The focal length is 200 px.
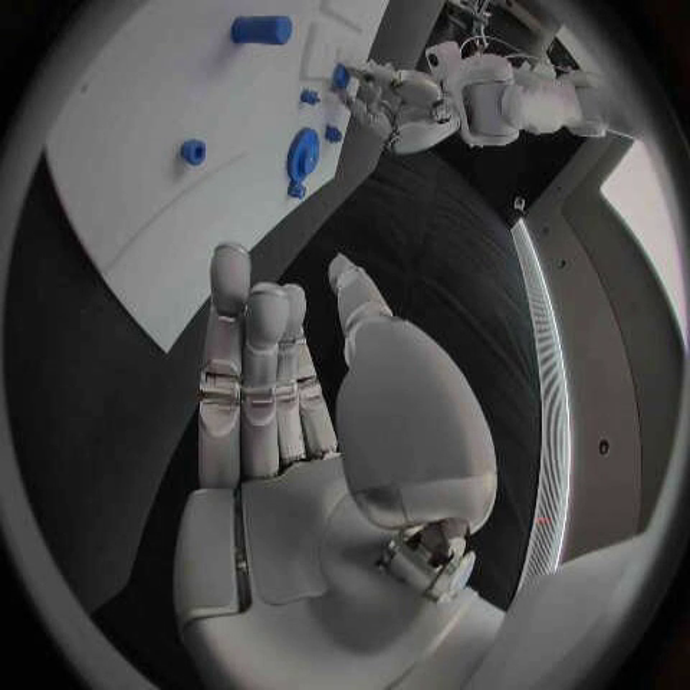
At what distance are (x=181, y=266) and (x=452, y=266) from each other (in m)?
1.38

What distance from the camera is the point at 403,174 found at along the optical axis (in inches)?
55.78

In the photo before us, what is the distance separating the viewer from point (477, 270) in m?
1.23

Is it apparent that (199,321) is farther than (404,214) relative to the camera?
No

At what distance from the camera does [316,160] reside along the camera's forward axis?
0.719 ft

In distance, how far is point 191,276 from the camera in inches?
5.94

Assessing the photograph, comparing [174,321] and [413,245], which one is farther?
[413,245]

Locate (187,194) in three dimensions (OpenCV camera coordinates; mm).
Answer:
(-113, -90, 102)

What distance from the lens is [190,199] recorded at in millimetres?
106

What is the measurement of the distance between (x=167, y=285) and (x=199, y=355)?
0.13 meters

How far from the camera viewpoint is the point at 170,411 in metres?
0.20

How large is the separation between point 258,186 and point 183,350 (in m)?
0.18

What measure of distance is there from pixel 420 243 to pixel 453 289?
0.31 meters

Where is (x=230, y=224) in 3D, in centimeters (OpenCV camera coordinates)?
(-11.2, -10.0, 16.9)

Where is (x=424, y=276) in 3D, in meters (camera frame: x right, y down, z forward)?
(0.478, -0.305, 0.993)

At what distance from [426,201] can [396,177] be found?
0.978 feet

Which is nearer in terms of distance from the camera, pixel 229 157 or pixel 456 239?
pixel 229 157

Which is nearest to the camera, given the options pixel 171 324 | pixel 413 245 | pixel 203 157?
pixel 203 157

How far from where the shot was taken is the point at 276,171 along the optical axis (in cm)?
18.7

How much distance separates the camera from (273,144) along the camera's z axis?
155mm

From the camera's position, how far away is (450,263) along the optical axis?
1.12m

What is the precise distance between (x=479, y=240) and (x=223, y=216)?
2.04m

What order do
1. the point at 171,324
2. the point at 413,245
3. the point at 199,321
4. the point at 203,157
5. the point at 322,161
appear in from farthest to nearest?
the point at 413,245 → the point at 322,161 → the point at 199,321 → the point at 171,324 → the point at 203,157
